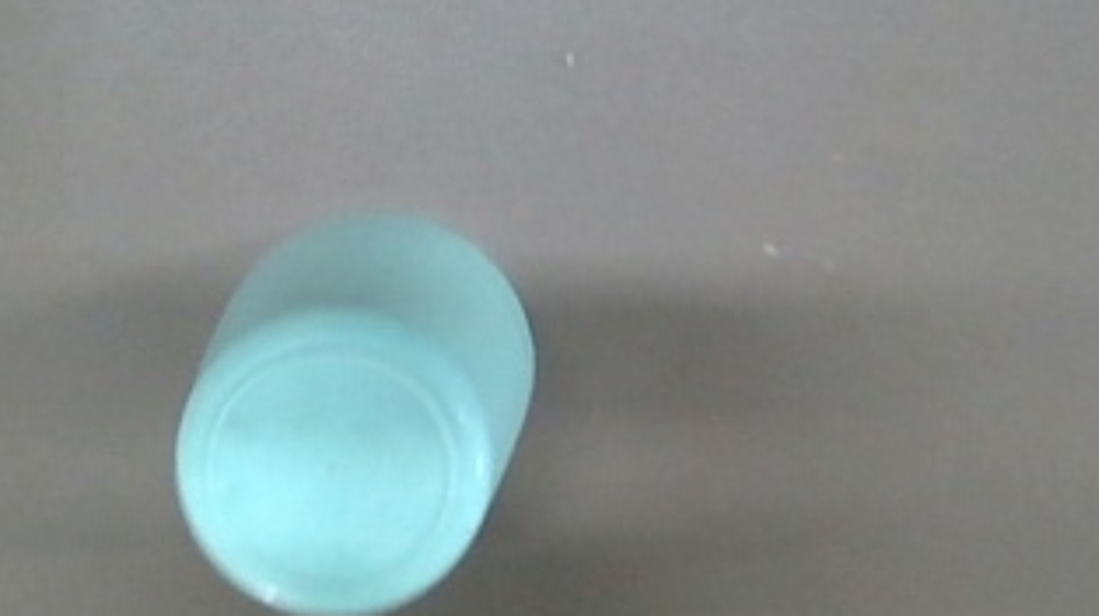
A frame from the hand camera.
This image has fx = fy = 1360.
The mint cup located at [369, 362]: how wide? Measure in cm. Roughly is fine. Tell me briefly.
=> Side to side, the width of the mint cup located at [369, 362] is about 6 cm.
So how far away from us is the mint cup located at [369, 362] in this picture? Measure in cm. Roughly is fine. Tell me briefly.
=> The distance between the lens and the mint cup located at [369, 362] is 24 cm.
